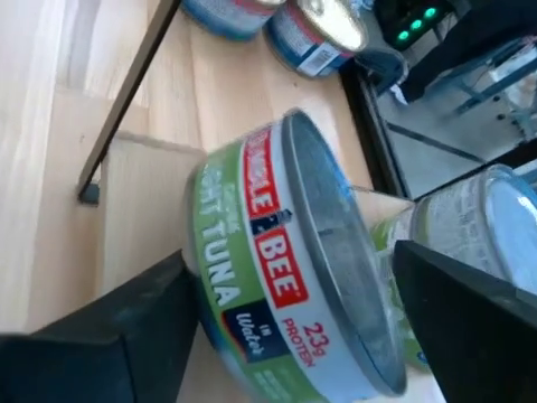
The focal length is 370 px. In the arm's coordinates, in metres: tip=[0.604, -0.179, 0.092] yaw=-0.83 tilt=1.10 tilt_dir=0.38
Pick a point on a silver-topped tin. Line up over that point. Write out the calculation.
Silver-topped tin: at (514, 228)
Spot straight below the gripper: (183, 329)
Offset right in the image ≈ 0.094 m
Offset up in the image ≈ 0.030 m
Image right, in the arm's axes = (cos(yaw), sin(yaw)) = (cos(-0.83), sin(-0.83)) = (0.675, -0.738)
Image up, in the arm's axes = (-sin(yaw), cos(yaw)) = (0.738, 0.675)
Move = offset right × image right + offset up × image up = 0.094 × (0.675, -0.738) + 0.030 × (0.738, 0.675) = (0.086, -0.049) m
Goal = tip + move = (0.604, -0.179) + (0.086, -0.049) = (0.690, -0.228) m
Distance to move = √(0.086² + (-0.049)²) = 0.099 m
Lined up before moving (within 0.02 m)? 0.099 ≥ 0.02, so no
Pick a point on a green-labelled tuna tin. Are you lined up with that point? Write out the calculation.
Green-labelled tuna tin: at (284, 269)
Spot straight below the gripper: (183, 329)
Offset right in the image ≈ -0.021 m (measured parallel to the ground, though from here the point appears right of the landing spot)
Offset up in the image ≈ -0.015 m (measured parallel to the ground, though from here the point appears above the landing spot)
Image right, in the arm's axes = (cos(yaw), sin(yaw)) = (cos(-0.83), sin(-0.83)) = (0.675, -0.738)
Image up, in the arm's axes = (-sin(yaw), cos(yaw)) = (0.738, 0.675)
Move = offset right × image right + offset up × image up = -0.021 × (0.675, -0.738) + (-0.015) × (0.738, 0.675) = (-0.025, 0.005) m
Goal = tip + move = (0.604, -0.179) + (-0.025, 0.005) = (0.579, -0.174) m
Distance to move = √((-0.025)² + 0.005²) = 0.025 m
Lined up (within 0.02 m)? 0.025 ≥ 0.02, so no
